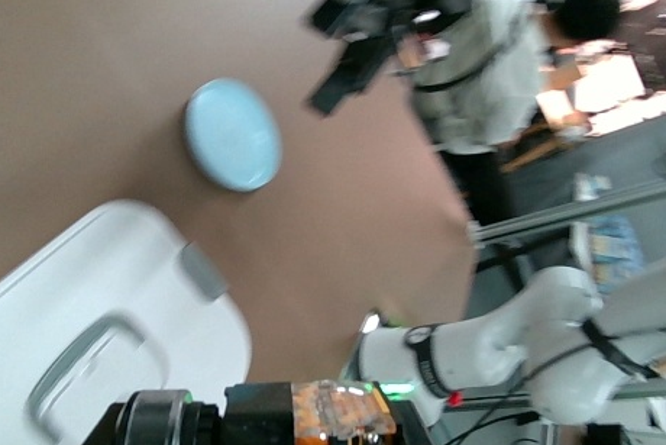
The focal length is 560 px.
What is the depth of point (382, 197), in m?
1.296
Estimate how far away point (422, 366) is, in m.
0.997
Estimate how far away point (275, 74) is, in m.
1.097
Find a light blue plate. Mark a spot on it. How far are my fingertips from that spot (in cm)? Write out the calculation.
Where the fingertips would meet: pixel (264, 424), depth ≈ 16.4 cm
Light blue plate: pixel (232, 132), depth ≈ 94.1 cm
Forward = object depth − fingertip depth = 94.1 − 16.4 = 77.7 cm
Right of the fingertips ≈ -10.3 cm
Down from the fingertips ≈ -19.5 cm
Distance = √(forward² + right² + down²) = √(77.7² + (-10.3)² + (-19.5)²) = 80.8 cm
